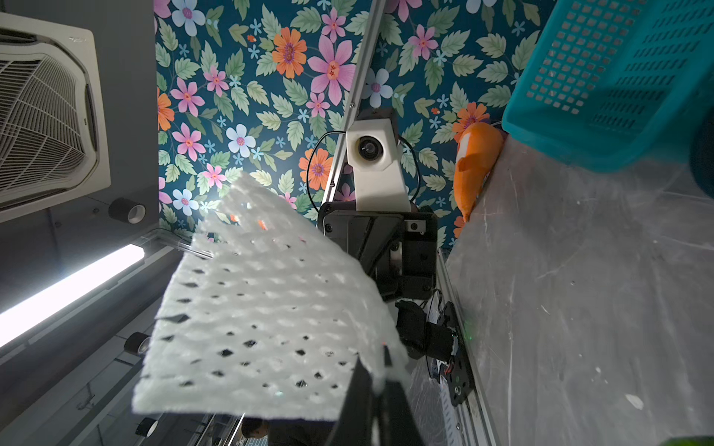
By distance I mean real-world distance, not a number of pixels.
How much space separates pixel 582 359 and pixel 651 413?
0.07m

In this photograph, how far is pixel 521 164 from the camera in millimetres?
510

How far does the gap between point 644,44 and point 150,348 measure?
0.55 metres

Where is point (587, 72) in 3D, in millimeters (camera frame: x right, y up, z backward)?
(311, 193, -356)

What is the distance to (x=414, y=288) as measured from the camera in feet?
0.75

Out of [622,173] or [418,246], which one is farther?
[622,173]

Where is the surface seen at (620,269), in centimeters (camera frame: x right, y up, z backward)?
(27.0, -5.2, -26.8)

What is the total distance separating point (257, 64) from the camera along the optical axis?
648 millimetres

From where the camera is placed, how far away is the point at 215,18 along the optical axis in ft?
2.01

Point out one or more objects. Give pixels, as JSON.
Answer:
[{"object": "net", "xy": [263, 316]}]

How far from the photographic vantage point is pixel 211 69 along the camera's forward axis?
658mm

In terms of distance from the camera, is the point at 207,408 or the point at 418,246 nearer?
the point at 207,408

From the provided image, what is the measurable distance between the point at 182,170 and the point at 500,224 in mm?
902

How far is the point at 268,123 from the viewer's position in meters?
0.70

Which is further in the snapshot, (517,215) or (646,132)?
(517,215)

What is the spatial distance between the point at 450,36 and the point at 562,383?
2.179 ft

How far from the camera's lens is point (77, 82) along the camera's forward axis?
4.329 ft

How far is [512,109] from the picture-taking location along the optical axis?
39.4 centimetres
